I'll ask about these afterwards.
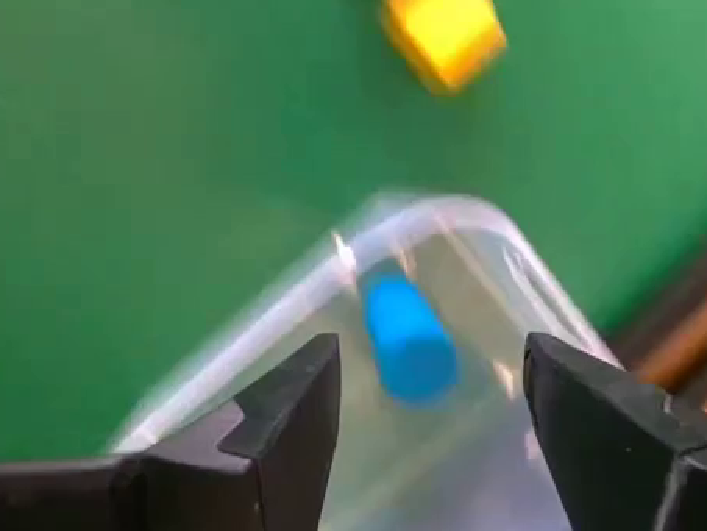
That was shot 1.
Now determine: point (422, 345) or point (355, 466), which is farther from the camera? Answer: point (355, 466)
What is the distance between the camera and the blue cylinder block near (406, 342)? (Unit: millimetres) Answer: 184 millimeters
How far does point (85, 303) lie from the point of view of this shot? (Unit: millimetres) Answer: 235 millimeters
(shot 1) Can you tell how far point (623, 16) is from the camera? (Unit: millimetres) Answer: 221 millimeters
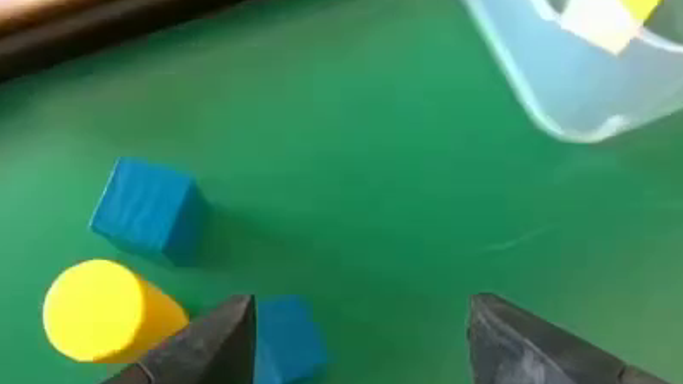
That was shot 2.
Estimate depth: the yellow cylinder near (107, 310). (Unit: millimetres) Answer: 156 millimeters
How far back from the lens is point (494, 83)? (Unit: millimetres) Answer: 257 millimeters
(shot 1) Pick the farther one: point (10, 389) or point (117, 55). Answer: point (10, 389)
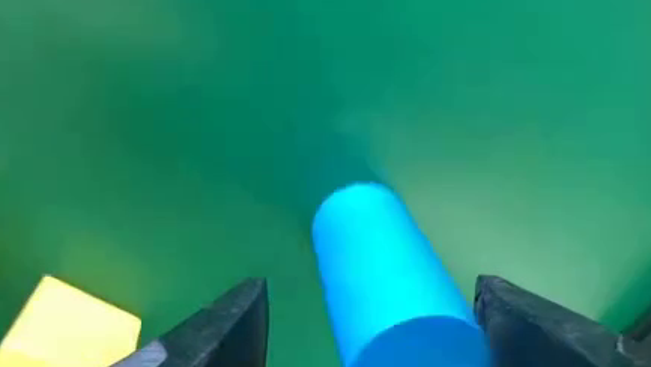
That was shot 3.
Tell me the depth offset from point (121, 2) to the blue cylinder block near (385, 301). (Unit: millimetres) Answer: -22 millimeters
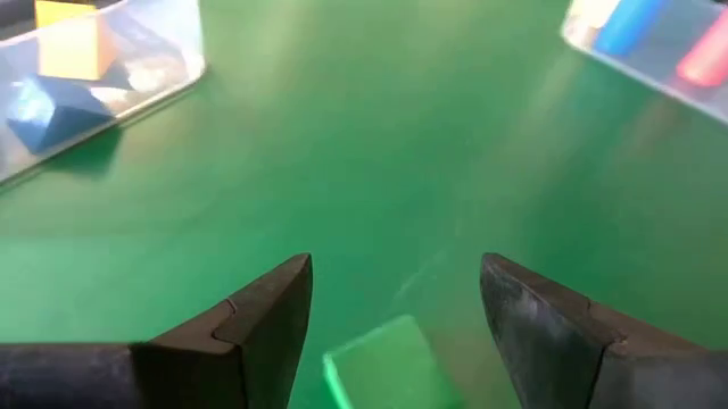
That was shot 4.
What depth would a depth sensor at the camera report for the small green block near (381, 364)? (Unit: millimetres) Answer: 106 millimeters
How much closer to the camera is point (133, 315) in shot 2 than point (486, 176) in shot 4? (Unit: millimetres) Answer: 37 millimeters
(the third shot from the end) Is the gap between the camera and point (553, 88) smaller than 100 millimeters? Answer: no
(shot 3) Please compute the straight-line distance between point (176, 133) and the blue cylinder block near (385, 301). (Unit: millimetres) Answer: 70 millimeters
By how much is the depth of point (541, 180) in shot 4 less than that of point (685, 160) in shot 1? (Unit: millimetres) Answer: 47 millimeters
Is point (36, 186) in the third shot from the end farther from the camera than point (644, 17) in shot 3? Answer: yes
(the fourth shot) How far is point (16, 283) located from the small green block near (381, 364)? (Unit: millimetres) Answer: 144 millimeters
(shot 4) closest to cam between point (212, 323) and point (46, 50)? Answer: point (212, 323)
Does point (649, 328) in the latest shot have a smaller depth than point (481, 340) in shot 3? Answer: yes
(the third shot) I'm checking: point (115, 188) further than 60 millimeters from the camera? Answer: yes
